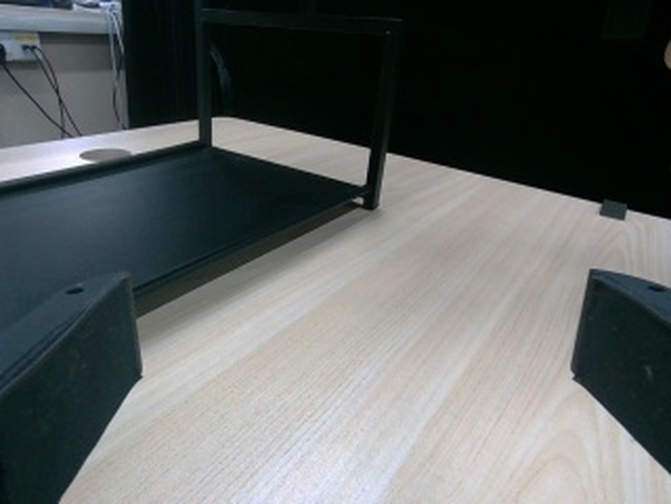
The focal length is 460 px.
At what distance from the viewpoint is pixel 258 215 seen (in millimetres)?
315

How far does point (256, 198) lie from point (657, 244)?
0.307 meters

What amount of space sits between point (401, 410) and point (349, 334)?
0.165ft

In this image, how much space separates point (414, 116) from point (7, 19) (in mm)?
1234

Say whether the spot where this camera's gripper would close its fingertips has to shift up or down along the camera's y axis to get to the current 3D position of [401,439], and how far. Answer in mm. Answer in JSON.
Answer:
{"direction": "down", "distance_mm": 60}

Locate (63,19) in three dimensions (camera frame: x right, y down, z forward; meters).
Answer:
(-0.873, -0.746, 1.422)

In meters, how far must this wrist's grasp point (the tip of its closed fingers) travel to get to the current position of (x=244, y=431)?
0.083

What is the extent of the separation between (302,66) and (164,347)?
3.474ft

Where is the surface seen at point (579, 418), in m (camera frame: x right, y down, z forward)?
(0.096, 0.066, 0.182)

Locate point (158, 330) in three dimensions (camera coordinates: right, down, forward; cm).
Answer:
(-8.3, 3.7, 20.9)

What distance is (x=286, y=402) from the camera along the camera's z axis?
17.6 centimetres

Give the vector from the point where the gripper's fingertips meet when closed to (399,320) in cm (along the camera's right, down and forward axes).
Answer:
(2.7, 2.7, 11.8)

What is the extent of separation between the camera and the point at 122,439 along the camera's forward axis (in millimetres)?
153

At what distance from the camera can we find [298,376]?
18.9 cm

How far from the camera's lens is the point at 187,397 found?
173mm

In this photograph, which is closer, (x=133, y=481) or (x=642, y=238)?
(x=133, y=481)

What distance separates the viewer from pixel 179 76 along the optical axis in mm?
1242

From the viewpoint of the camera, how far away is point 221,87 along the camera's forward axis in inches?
52.89

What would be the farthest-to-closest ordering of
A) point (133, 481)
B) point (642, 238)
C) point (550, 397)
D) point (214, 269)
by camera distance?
point (642, 238) → point (214, 269) → point (550, 397) → point (133, 481)

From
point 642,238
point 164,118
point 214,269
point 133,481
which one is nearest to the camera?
point 133,481

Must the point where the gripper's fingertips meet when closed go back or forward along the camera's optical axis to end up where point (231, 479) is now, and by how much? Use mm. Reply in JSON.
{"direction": "forward", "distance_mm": 30}

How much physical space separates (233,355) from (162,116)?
1.310 m

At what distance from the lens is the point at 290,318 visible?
22.7 cm

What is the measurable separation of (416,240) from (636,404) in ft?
0.803

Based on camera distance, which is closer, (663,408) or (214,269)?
(663,408)

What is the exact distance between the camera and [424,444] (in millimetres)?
163

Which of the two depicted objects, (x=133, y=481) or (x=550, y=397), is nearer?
(x=133, y=481)
